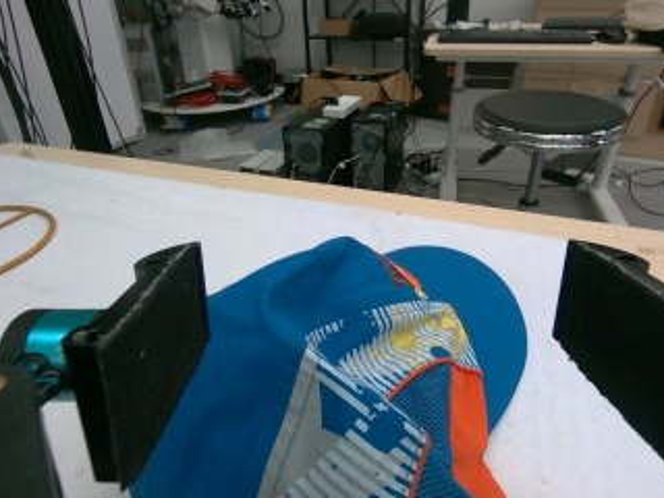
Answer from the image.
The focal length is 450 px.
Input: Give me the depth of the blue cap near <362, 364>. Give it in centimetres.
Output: 20.3 centimetres
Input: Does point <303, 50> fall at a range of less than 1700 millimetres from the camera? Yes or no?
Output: no
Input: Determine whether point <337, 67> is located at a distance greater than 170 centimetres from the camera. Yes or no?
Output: yes
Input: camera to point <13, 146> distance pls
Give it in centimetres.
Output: 72.9 centimetres
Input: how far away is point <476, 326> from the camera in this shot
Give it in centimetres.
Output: 29.2 centimetres
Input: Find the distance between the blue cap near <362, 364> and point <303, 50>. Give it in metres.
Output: 3.494 metres
